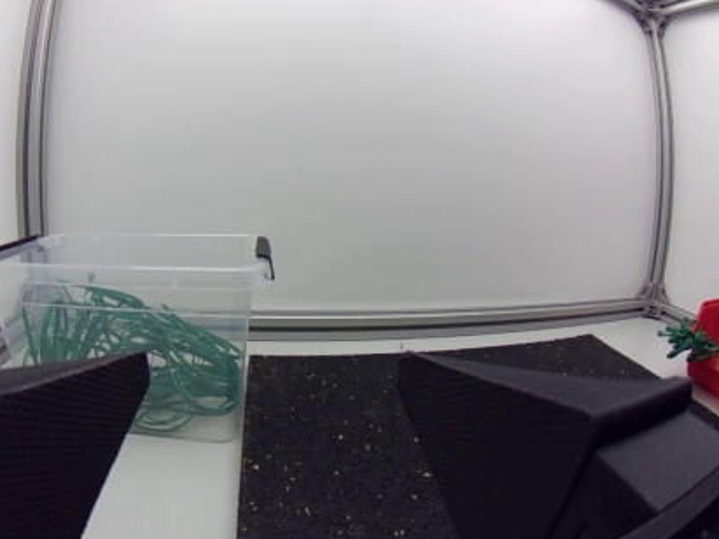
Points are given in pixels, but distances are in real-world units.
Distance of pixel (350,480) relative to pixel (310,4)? 649 mm
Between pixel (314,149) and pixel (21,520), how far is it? 601 mm
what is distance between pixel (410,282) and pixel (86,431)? 635 mm
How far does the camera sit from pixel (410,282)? 682 mm
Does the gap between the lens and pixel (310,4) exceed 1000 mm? No
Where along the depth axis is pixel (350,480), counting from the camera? 294 mm
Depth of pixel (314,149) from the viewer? 593 mm
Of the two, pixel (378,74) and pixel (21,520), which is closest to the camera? Pixel (21,520)
